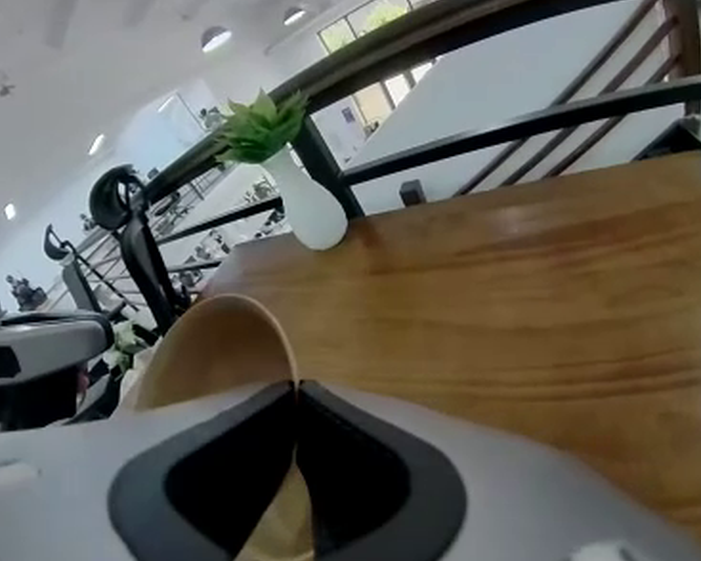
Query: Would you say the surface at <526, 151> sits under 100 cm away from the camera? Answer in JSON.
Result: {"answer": false}
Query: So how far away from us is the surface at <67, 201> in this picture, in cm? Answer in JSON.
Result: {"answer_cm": 337.1}
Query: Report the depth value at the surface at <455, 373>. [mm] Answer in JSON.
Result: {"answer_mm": 296}
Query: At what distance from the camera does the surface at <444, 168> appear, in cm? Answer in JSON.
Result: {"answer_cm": 203.3}
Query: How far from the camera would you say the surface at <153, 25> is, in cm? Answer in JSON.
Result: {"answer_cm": 299.7}
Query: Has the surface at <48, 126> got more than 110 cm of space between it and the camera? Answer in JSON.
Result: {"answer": true}
